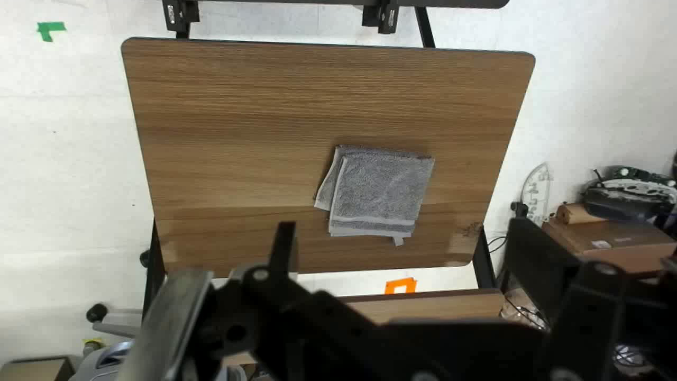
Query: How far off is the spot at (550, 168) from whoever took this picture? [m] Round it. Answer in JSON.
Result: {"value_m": 1.58}
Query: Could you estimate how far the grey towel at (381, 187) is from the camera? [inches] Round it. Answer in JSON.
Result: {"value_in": 28}
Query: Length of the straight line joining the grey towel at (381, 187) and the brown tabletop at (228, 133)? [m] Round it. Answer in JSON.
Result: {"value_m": 0.29}
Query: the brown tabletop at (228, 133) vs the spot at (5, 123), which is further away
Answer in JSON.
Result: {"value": "spot at (5, 123)"}
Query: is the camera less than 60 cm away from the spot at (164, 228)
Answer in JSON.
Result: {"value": false}
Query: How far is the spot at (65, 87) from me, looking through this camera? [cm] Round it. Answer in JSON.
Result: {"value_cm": 114}
